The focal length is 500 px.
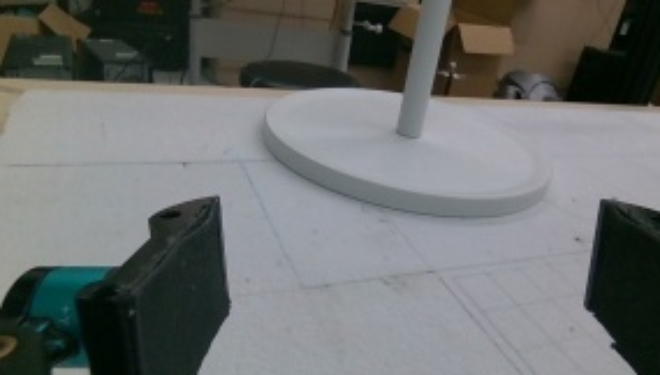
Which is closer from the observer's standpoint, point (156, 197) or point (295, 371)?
point (295, 371)

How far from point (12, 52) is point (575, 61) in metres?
2.986

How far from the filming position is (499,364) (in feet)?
0.605

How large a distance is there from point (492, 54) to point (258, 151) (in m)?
2.081

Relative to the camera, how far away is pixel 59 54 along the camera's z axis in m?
1.484

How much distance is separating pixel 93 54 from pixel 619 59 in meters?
2.706

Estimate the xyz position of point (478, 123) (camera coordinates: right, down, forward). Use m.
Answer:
(0.126, -0.054, 0.421)

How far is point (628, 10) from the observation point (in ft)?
10.270

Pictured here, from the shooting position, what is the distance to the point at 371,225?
0.872 feet

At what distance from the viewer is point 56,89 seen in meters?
0.420

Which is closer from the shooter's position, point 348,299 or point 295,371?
point 295,371

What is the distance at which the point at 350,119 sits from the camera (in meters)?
0.382

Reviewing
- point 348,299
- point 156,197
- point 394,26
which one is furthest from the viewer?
point 394,26

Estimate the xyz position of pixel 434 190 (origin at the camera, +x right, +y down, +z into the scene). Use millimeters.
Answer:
(61, 2, 288)

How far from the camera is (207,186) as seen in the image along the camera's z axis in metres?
0.280

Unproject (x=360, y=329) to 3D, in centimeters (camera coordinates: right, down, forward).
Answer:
(1.2, 5.5, 19.3)

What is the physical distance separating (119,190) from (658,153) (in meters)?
0.463

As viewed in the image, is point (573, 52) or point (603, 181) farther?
point (573, 52)

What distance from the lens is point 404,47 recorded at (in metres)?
2.594

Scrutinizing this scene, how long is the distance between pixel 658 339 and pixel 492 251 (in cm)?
18.4

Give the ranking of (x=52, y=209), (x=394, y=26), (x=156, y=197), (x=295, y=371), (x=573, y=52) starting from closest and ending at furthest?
1. (x=295, y=371)
2. (x=52, y=209)
3. (x=156, y=197)
4. (x=394, y=26)
5. (x=573, y=52)

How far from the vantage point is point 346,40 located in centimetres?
201.6

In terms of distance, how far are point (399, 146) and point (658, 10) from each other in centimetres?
134.9
